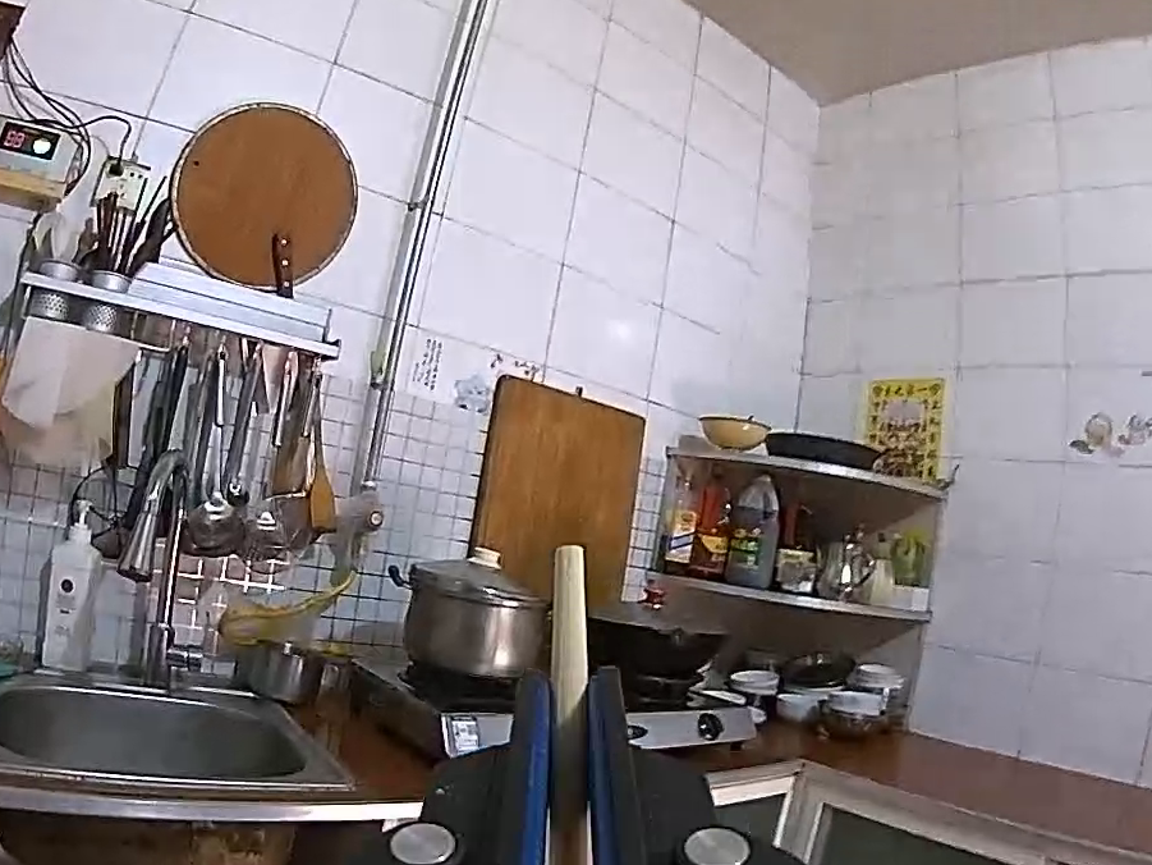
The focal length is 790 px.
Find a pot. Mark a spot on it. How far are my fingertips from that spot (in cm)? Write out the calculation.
Where the fingertips would meet: at (564, 707), depth ≈ 13.1 cm
Pot: at (471, 617), depth ≈ 123.7 cm
Ahead = object depth - fingertip depth = 123.7 - 13.1 = 110.6 cm
Right of the fingertips ≈ -14.9 cm
Down from the fingertips ≈ 14.9 cm
Distance = √(ahead² + right² + down²) = √(110.6² + (-14.9)² + 14.9²) = 112.6 cm
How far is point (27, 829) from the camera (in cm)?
74.2
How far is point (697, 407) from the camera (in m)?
2.09
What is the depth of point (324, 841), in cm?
100.5
